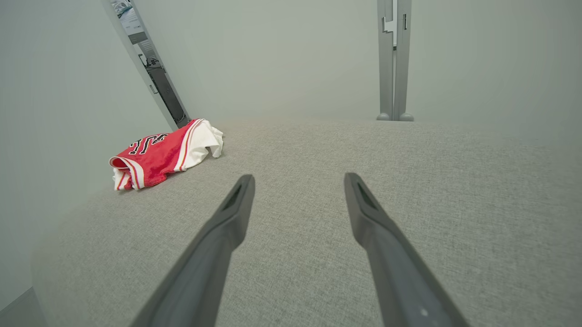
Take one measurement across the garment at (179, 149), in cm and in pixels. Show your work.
True span ≈ 22.0 cm
Edge pixels: (114, 174), (222, 133)
Apparent span = √((222 - 114)² + (174 - 133)²) = 116 px
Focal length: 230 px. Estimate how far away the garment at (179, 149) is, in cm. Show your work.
Depth = focal length × true span / apparent span = 230 × 22.0 / 116 = 43.6 cm
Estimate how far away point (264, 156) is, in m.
0.369
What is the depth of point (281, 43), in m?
0.735
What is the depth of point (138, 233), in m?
0.296
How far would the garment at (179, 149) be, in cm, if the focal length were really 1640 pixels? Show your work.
Depth = focal length × true span / apparent span = 1640 × 22.0 / 116 = 311.0 cm
